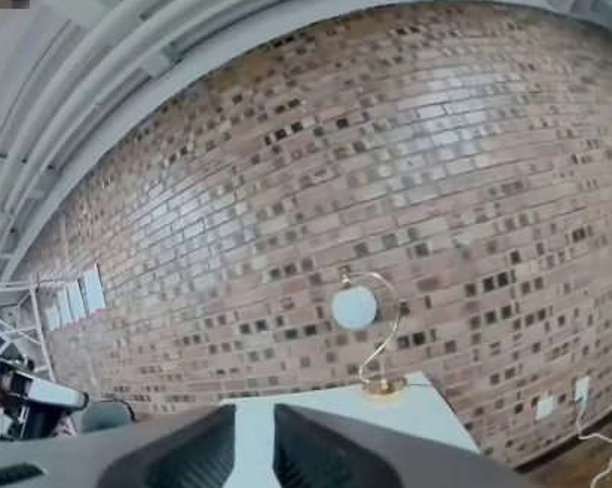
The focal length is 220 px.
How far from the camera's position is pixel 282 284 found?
2.779 feet

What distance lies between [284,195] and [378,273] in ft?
1.502

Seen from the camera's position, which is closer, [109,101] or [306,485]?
[306,485]

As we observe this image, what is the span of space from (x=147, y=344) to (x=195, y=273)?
0.530 meters

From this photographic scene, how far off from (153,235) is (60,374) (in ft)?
6.342

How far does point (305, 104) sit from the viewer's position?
0.930 m

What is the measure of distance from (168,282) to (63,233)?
1321 millimetres

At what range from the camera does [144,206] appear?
101.4 cm

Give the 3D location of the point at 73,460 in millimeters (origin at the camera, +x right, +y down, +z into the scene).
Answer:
(-62, 58, 21)

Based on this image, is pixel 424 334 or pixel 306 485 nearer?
pixel 306 485

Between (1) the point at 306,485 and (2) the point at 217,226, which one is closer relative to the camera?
(1) the point at 306,485

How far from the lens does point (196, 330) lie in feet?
2.891

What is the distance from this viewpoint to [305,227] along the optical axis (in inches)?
33.94

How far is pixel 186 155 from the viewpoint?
1003 millimetres

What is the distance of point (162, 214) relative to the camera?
985mm

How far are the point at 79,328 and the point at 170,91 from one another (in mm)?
1769

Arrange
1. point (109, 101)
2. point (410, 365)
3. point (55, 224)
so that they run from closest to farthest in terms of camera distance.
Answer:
point (410, 365) < point (109, 101) < point (55, 224)

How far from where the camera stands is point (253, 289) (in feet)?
2.832

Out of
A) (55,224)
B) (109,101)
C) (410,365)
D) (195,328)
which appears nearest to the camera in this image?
(410,365)

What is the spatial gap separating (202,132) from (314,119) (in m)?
0.535

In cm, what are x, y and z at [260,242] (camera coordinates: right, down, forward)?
(-17.8, -0.9, 88.3)

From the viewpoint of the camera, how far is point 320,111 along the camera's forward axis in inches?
36.03

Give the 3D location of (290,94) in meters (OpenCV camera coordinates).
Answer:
(-0.043, -0.671, 0.949)
